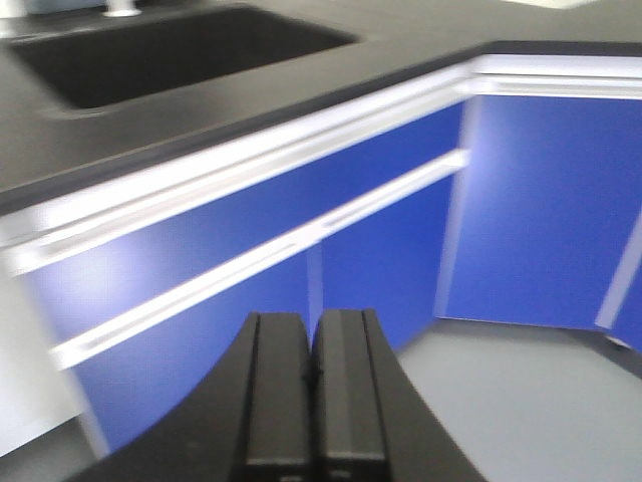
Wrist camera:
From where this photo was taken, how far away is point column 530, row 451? 1105 mm
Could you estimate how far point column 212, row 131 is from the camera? 561 mm
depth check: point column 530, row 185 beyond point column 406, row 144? yes
